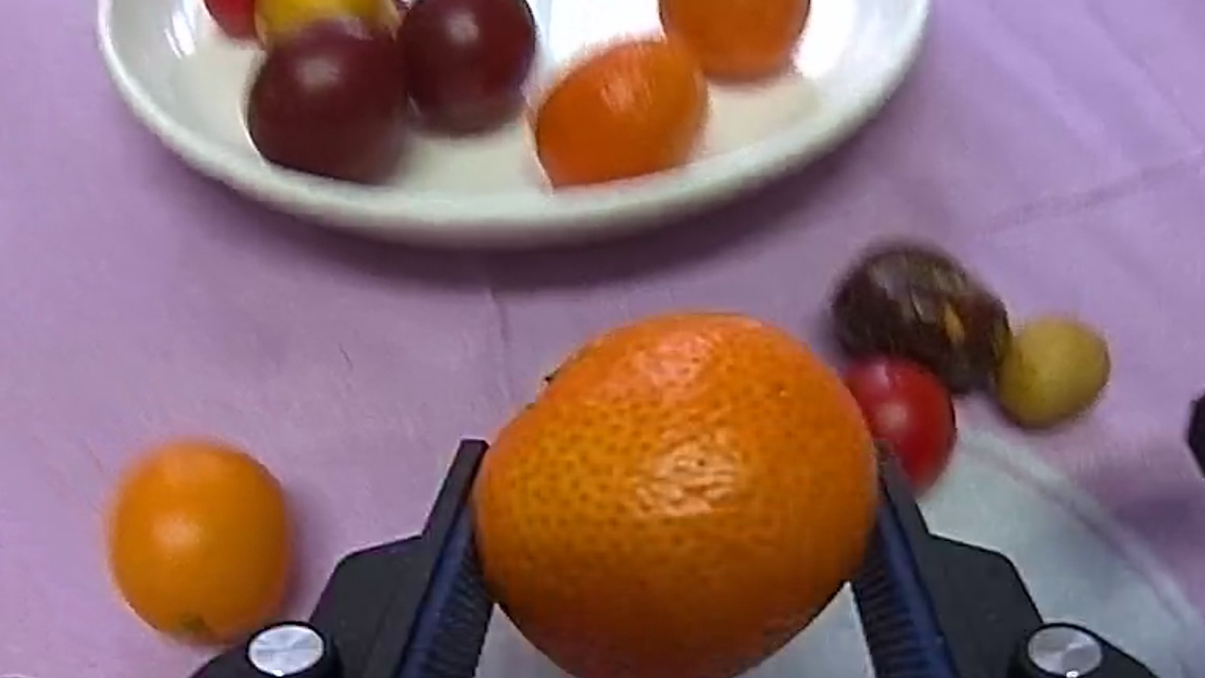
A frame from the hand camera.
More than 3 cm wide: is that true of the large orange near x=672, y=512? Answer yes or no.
Yes.
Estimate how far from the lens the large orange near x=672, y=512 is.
9 cm.
